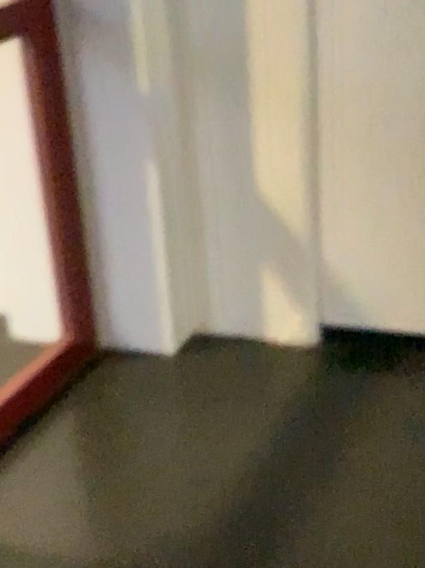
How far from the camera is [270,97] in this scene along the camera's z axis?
3.16 m

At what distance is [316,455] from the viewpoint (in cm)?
289

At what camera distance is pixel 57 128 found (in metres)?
3.18

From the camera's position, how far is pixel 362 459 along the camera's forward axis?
2.85 metres

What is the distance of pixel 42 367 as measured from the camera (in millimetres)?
3269

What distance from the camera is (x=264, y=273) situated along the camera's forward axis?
3369 millimetres

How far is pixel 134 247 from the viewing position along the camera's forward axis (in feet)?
11.1

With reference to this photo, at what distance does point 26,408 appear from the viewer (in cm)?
313

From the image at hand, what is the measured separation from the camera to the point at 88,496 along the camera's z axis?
2.77 metres
